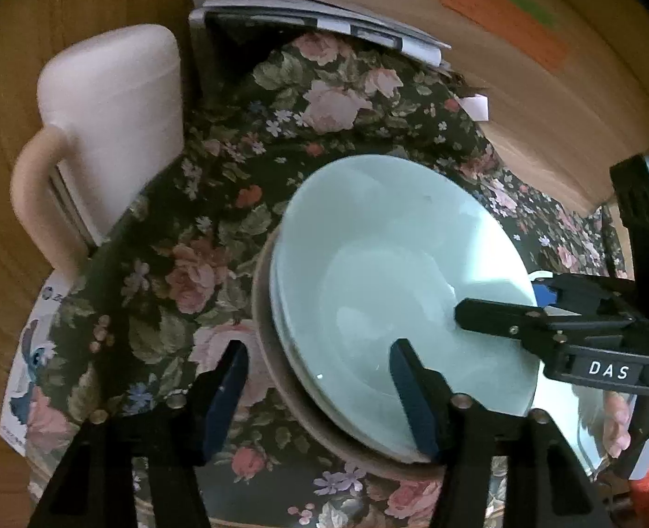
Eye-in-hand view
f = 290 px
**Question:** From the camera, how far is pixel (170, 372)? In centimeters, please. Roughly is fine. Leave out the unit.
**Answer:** 14

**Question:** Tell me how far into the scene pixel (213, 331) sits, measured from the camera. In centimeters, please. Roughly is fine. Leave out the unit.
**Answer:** 15

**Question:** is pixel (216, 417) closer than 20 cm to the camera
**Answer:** Yes

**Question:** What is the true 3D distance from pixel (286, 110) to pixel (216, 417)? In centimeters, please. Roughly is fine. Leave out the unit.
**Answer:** 24

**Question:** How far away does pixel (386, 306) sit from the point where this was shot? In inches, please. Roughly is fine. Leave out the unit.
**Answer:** 6

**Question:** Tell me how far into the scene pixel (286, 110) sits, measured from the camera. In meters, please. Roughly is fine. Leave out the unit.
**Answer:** 0.22

